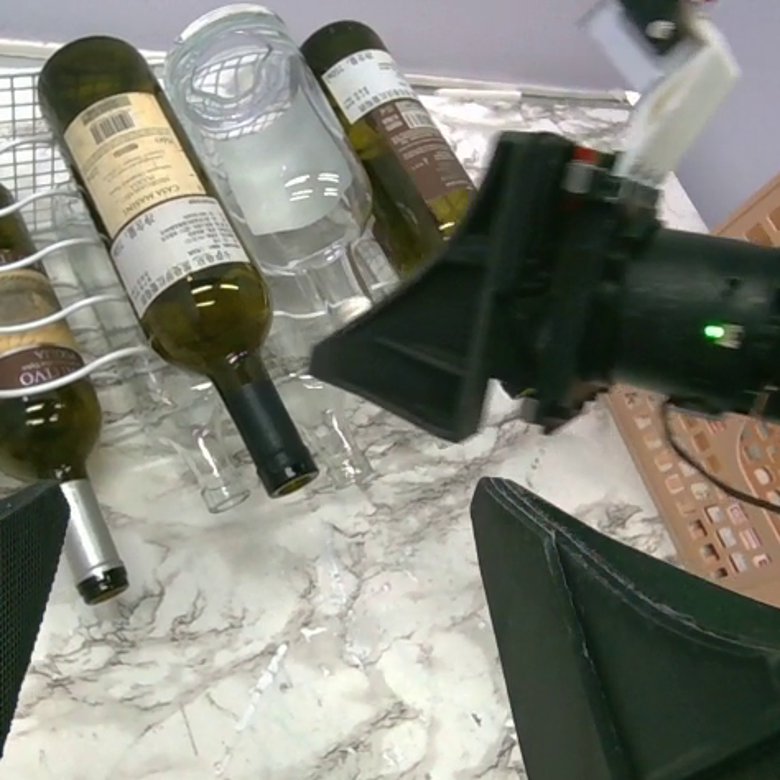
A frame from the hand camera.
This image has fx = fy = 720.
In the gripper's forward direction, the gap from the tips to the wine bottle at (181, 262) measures 0.210m.
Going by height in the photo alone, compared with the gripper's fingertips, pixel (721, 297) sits higher.
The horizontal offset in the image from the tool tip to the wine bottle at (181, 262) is 0.053m left.
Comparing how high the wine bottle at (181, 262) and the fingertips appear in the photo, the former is higher.
